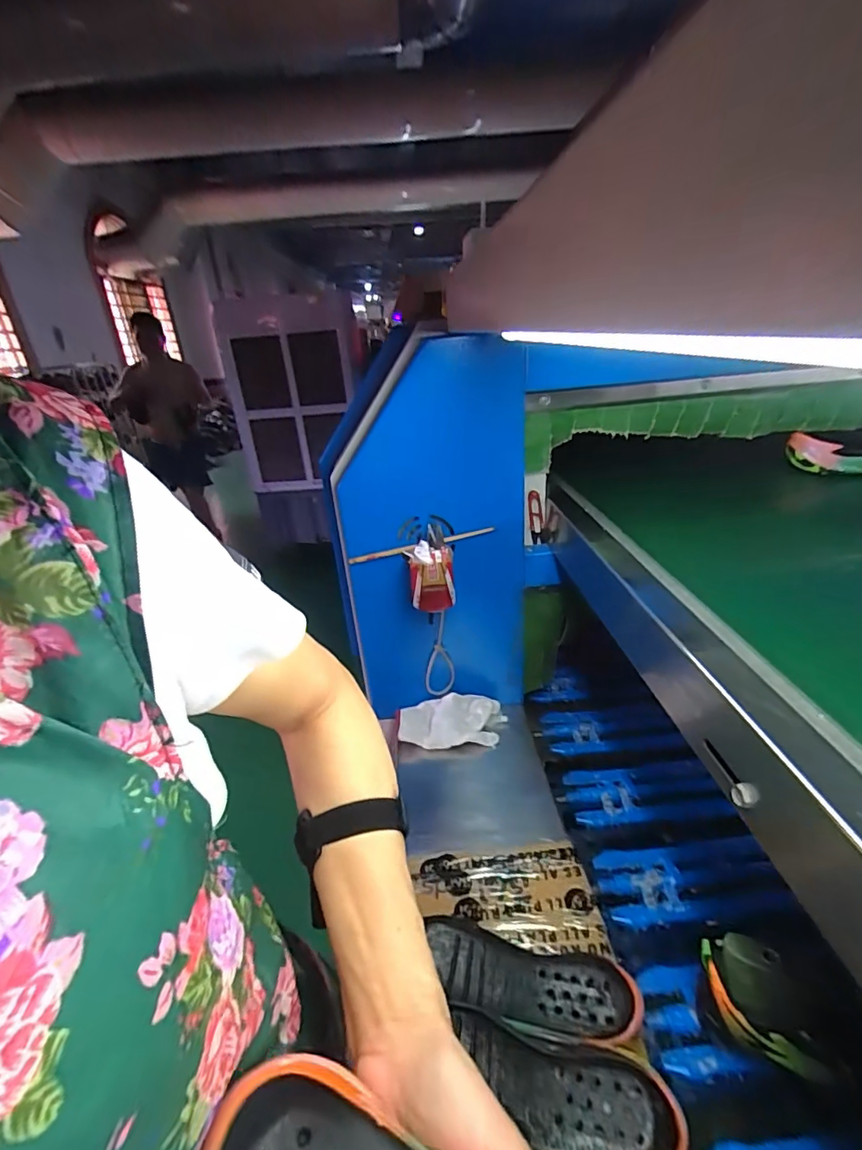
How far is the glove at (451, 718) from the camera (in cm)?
87.9
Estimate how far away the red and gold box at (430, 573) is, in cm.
76.2
